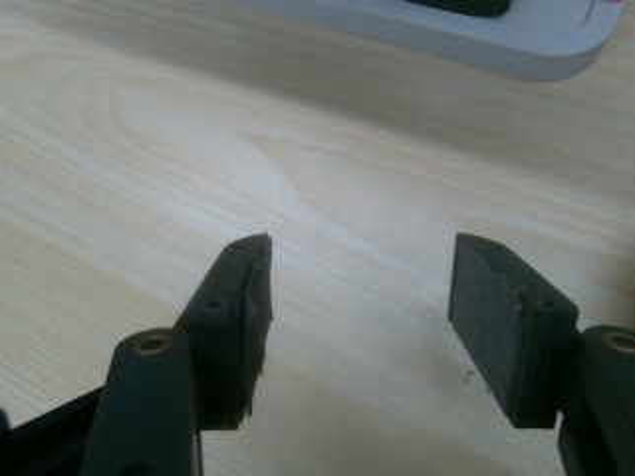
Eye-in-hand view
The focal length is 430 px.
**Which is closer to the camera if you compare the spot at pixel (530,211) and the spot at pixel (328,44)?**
spot at pixel (530,211)

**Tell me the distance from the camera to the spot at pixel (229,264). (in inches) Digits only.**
3.4

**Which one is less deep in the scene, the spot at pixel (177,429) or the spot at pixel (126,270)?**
spot at pixel (177,429)

